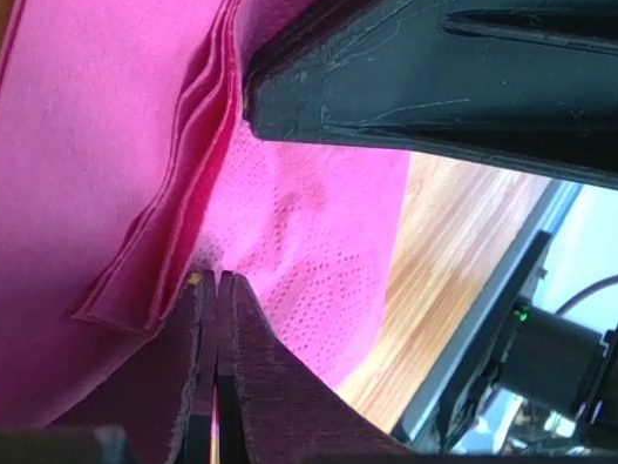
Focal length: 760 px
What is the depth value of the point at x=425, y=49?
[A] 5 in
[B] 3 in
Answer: A
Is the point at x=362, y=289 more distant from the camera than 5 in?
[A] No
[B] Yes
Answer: B
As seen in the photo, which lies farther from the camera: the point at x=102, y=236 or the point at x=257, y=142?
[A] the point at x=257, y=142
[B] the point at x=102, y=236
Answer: A
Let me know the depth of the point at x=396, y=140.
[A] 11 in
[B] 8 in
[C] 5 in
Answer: C
